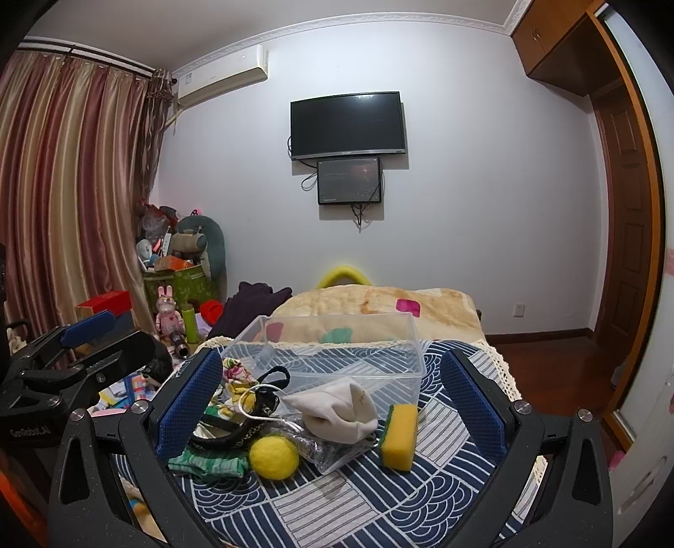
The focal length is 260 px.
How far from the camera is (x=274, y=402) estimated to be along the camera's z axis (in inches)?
9.63

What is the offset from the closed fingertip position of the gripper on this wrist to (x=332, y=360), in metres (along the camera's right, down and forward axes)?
(0.003, 0.095, 0.290)

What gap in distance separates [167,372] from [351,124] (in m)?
1.622

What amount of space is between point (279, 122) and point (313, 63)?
545 millimetres

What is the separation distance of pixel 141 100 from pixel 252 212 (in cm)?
156.1

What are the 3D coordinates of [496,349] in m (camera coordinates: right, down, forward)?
(1.195, 0.490, 1.542)

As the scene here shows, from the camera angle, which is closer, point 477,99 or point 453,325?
point 453,325

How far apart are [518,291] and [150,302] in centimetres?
266.2

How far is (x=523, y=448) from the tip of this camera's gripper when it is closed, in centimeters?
10.0

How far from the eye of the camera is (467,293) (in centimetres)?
158.2

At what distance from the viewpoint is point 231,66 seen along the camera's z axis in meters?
1.403

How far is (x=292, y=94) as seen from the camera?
151.3 cm

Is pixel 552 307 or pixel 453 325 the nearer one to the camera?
pixel 453 325

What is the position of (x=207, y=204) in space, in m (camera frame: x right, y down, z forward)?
(-0.966, -0.604, 1.846)

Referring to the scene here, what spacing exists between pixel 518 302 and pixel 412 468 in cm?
182.0

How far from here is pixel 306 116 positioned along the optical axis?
1.475 m

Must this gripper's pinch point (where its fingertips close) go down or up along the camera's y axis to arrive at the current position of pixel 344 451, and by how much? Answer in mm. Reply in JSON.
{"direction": "down", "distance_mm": 125}

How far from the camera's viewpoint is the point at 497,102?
47.38 inches

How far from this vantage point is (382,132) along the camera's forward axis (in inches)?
55.35

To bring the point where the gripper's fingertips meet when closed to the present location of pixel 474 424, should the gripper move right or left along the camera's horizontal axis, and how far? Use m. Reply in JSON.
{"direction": "right", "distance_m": 0.053}

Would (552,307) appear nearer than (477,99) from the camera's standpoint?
No

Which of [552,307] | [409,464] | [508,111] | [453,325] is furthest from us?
[552,307]

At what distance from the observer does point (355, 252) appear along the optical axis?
1.692 metres

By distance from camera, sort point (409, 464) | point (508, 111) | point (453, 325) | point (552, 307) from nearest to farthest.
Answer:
1. point (409, 464)
2. point (453, 325)
3. point (508, 111)
4. point (552, 307)

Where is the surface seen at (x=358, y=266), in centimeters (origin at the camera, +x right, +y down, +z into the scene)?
(18.9, -9.5, 171.1)

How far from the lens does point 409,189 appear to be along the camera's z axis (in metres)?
1.517

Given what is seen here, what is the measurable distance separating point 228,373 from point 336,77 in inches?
75.51
